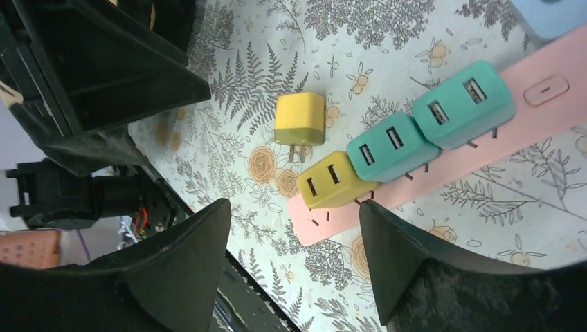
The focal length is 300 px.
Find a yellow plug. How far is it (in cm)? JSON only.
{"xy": [331, 185], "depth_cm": 18.4}
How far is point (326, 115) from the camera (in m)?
0.27
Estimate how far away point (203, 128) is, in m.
0.39
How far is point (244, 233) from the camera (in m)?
0.34
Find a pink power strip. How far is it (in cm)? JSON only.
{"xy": [549, 75], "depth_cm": 15.6}
